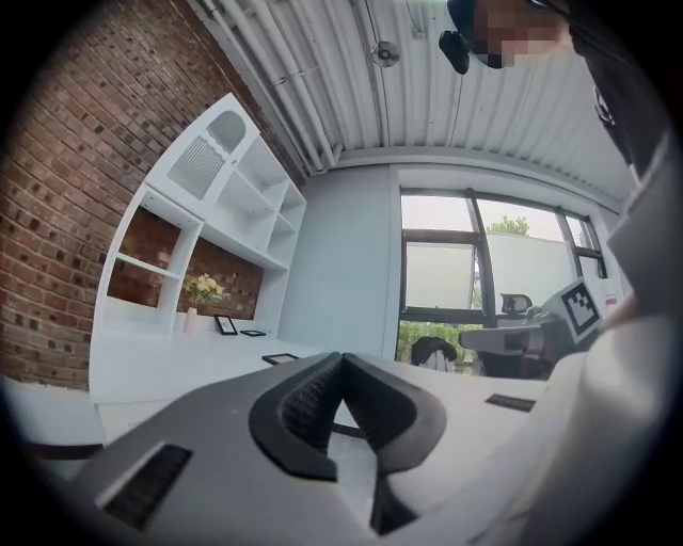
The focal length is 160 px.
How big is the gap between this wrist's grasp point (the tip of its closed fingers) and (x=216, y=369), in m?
0.515

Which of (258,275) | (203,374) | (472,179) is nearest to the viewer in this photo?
(203,374)

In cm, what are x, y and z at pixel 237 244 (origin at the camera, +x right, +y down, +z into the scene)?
(-53.9, -14.8, 76.4)

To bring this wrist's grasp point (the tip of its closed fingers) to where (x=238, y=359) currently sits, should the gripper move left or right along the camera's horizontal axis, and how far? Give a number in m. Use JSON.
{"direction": "left", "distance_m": 0.381}

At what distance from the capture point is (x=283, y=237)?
4.059 ft

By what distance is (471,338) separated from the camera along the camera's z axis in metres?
0.156

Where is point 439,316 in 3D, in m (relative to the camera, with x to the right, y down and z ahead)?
(0.885, 0.389, 1.273)

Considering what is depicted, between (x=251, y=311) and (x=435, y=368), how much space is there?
4.879 ft

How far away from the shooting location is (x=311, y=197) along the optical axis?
1746 mm

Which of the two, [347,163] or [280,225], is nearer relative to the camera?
[280,225]

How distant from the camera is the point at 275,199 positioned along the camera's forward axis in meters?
1.004

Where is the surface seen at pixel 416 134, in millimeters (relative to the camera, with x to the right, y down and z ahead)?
(852, -1523, 1353)

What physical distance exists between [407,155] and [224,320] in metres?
2.188

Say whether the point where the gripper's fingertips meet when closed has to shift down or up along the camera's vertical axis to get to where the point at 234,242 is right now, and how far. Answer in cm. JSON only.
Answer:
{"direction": "up", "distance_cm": 20.8}

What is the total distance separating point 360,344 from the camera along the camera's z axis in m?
1.154

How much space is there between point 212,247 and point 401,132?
2079mm

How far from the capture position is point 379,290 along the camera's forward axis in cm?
124.1

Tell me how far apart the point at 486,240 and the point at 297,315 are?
199.5 cm

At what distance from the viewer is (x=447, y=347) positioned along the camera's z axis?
1.056m

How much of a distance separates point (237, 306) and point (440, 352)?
1.555 m

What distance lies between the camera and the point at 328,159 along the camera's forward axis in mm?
1443

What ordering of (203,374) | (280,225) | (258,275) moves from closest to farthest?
(203,374)
(280,225)
(258,275)

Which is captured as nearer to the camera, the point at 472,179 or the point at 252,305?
the point at 252,305

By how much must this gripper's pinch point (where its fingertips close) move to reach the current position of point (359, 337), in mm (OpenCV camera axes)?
(142, 444, 1064)

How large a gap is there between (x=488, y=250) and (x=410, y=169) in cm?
118.2

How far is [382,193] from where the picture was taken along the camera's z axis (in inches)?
59.44

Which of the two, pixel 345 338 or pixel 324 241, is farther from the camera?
pixel 324 241
